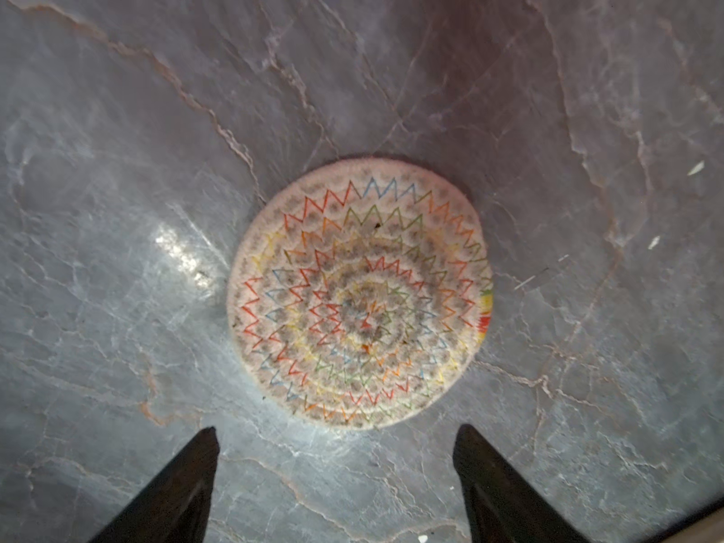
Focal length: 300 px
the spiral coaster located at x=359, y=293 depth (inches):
4.7
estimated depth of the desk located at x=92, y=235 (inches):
3.9
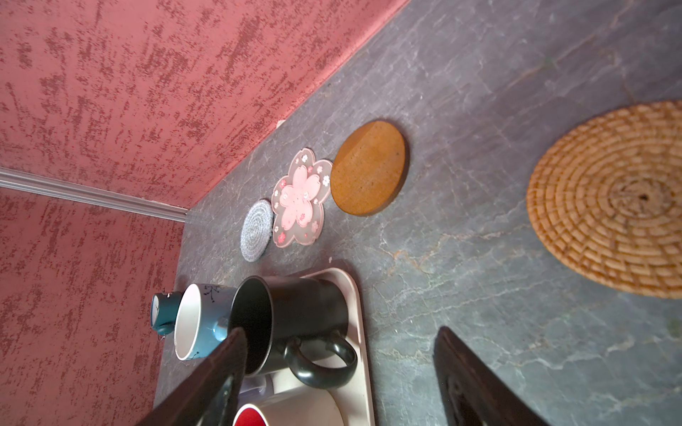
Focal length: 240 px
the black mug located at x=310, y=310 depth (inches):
9.0
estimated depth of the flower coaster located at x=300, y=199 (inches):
14.7
